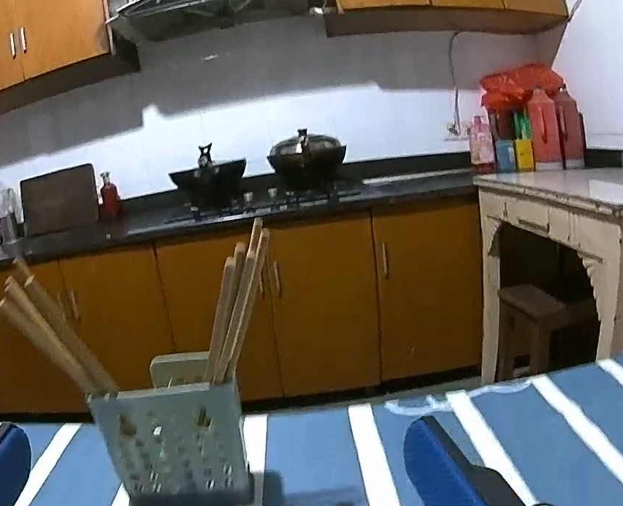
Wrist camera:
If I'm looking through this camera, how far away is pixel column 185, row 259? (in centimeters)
That's 152.0 centimeters.
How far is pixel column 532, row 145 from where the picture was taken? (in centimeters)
I'd estimate 184.3 centimeters.
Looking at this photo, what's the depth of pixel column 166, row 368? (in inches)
15.9 inches, roughly.
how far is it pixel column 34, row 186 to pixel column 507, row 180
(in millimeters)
I get 2061 millimeters.
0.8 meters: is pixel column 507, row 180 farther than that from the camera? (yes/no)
yes
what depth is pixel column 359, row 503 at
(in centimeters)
Roughly 38.1 centimeters from the viewpoint.
